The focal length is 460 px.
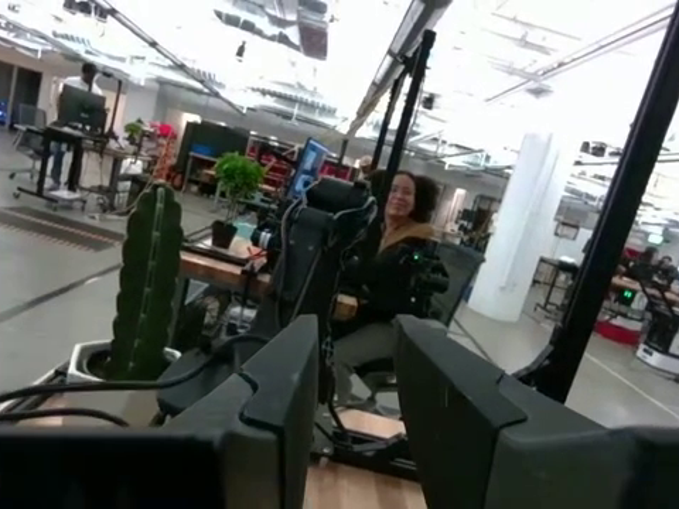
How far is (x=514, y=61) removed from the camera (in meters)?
4.484

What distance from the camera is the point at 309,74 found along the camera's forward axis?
5135mm

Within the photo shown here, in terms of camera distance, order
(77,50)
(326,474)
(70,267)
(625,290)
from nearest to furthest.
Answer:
(326,474)
(70,267)
(77,50)
(625,290)

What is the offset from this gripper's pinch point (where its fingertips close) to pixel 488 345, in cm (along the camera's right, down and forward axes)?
(145.2, 87.3, 442.0)

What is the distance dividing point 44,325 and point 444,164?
4489mm

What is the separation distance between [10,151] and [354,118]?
4.266 metres

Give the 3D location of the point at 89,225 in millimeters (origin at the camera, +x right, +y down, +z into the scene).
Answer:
(-2852, -332, 5101)

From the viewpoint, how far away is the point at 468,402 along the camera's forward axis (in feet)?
0.216

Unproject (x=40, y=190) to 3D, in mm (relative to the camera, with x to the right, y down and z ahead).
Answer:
(-3464, -747, 5135)

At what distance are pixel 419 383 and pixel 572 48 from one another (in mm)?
4712

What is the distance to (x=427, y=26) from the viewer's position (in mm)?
2488

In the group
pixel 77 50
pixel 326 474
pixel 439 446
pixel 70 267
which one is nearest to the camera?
pixel 439 446

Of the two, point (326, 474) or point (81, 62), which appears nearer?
point (326, 474)

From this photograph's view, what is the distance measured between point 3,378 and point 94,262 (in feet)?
6.799

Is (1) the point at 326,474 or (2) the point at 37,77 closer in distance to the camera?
(1) the point at 326,474

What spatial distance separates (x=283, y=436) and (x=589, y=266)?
2.297 feet

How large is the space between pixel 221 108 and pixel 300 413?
18.664 feet

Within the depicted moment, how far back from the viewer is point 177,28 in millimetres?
5004

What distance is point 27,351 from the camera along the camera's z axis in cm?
230.0

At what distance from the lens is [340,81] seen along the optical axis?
5165mm

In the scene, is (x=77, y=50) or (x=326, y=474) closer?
(x=326, y=474)

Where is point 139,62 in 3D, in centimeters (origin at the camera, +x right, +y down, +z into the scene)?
(-228.9, -219.3, 513.4)

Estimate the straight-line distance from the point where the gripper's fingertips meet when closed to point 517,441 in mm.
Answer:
57

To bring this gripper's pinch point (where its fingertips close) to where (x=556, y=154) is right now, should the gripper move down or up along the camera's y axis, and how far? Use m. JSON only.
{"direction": "up", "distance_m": 1.089}

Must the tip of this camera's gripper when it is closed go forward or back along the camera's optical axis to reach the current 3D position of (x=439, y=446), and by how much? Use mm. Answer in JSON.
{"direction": "back", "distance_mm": 33}

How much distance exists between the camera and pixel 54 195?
5184 mm

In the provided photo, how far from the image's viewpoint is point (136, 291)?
0.521m
